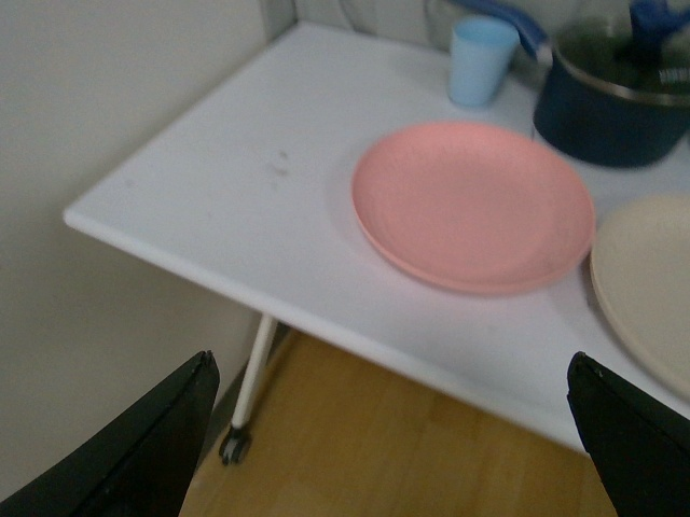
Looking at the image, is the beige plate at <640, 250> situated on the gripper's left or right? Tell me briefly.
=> The beige plate at <640, 250>? right.
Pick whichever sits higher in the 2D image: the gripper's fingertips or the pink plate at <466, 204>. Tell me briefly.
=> In the 2D image, the pink plate at <466, 204> appears higher than the gripper's fingertips.
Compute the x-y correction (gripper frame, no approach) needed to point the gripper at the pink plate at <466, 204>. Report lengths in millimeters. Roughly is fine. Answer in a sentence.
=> To center the pink plate at <466, 204> on the tool axis, the gripper moves 115 millimetres to the right and 96 millimetres down.
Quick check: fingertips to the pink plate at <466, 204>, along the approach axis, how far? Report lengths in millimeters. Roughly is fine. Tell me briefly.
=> Still 333 millimetres.
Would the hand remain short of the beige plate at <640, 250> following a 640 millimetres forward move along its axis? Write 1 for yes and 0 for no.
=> 0
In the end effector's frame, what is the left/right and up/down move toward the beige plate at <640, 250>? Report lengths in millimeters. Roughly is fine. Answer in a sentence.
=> Shift 262 millimetres to the right and 113 millimetres down.
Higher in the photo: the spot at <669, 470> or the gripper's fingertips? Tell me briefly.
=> In the photo, the gripper's fingertips appear higher than the spot at <669, 470>.
